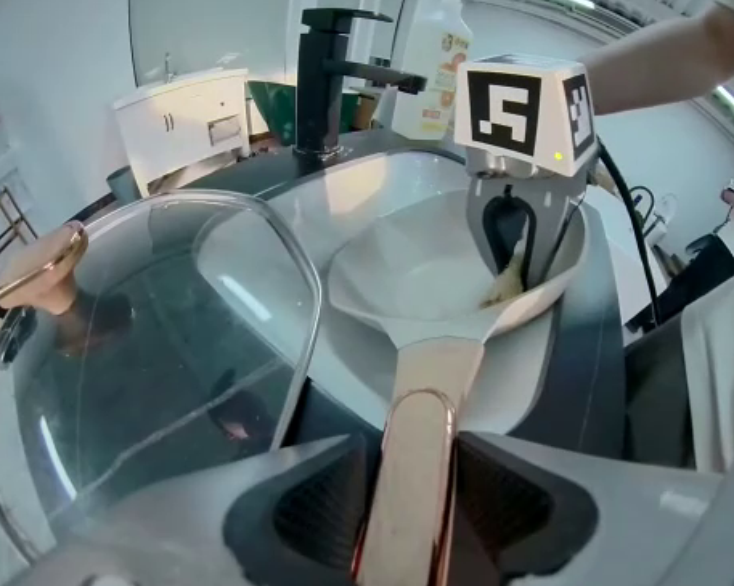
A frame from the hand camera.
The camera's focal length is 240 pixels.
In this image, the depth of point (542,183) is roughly 14.7 centimeters.
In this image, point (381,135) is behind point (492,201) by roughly 19.7 centimeters.
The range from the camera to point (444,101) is 35.5 centimeters.
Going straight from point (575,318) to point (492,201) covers 13.3 centimeters.
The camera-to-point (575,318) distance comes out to 17.2 centimeters.
